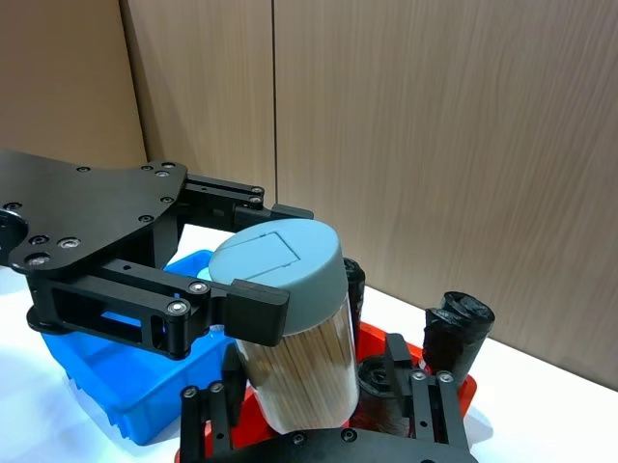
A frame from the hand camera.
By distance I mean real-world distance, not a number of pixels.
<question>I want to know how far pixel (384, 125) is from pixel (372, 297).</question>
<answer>0.271 m</answer>
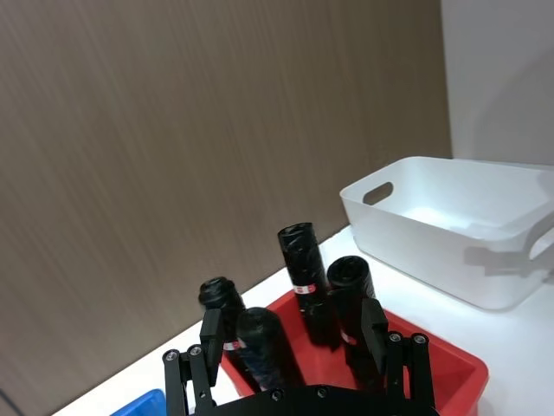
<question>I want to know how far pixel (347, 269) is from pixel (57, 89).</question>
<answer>0.405 m</answer>
